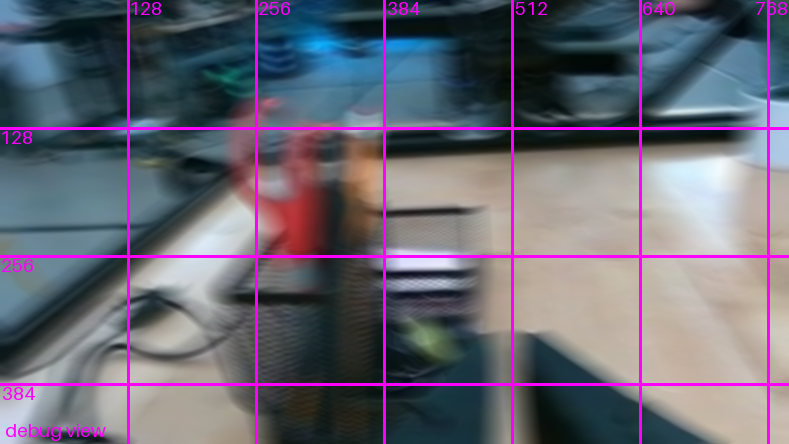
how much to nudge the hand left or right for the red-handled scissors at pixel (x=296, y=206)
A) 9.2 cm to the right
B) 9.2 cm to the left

B)

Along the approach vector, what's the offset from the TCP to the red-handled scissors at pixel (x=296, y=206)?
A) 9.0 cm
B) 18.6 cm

B)

